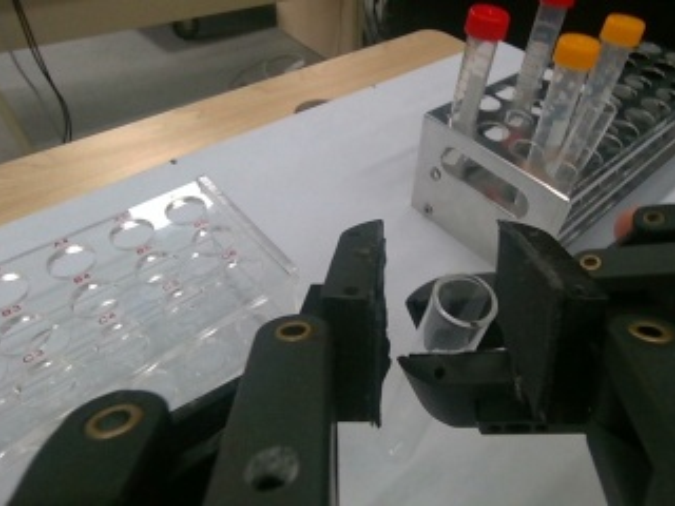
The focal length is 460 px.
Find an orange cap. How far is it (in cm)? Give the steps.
Pixel: (576, 53)
Edge pixels: (558, 45), (596, 58)
Span in pixels = √((596 − 558)² + (58 − 45)²) = 40 px
Actual span ≈ 2.0 cm
Distance from the camera = focal length × actual span / span in pixels = 460 × 2.0 / 40 = 23.0 cm
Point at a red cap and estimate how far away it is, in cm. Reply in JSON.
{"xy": [481, 22], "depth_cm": 23.0}
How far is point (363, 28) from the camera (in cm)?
179.4
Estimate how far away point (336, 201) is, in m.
0.33
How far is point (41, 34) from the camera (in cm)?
115.5
